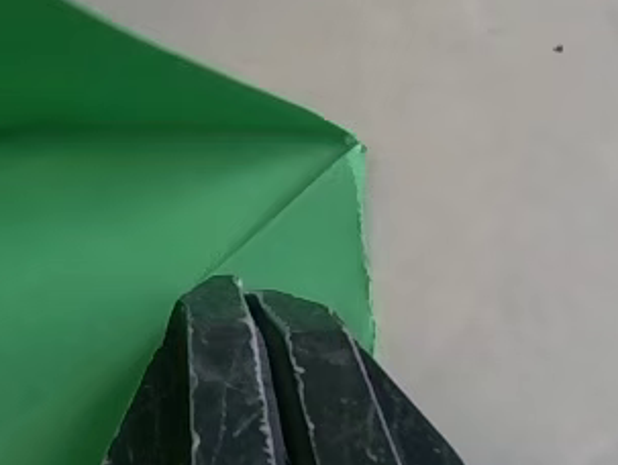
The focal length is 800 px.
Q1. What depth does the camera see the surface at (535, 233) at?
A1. Approx. 126 mm.

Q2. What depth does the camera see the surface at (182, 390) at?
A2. Approx. 69 mm.

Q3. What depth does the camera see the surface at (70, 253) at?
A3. Approx. 111 mm.

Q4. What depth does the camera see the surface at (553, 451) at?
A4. Approx. 103 mm.

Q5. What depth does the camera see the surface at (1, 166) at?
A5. Approx. 116 mm.

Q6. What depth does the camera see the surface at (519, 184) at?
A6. Approx. 132 mm.

